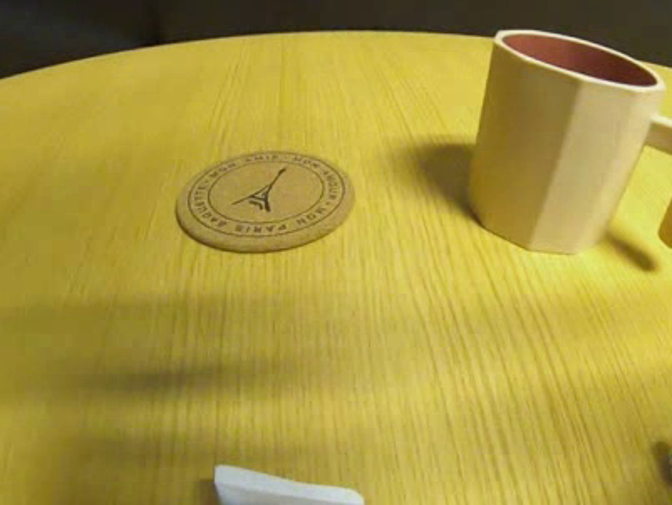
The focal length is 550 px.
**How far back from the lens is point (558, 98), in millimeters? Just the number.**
198

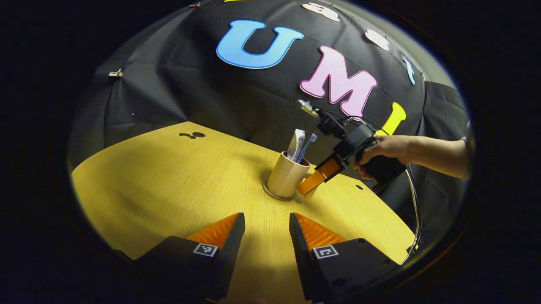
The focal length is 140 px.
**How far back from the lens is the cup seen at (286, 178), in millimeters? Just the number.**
287

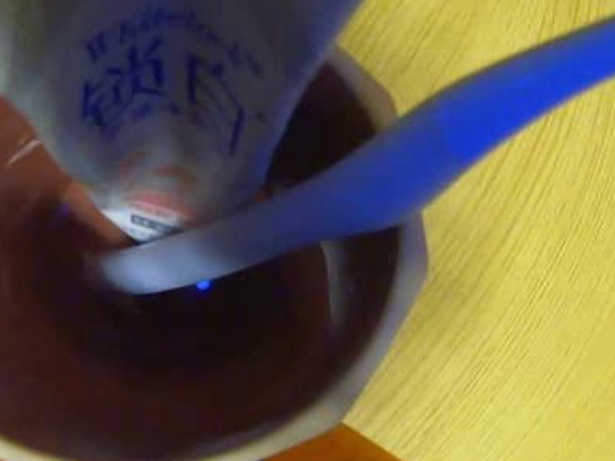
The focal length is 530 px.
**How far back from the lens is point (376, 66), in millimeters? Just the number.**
179

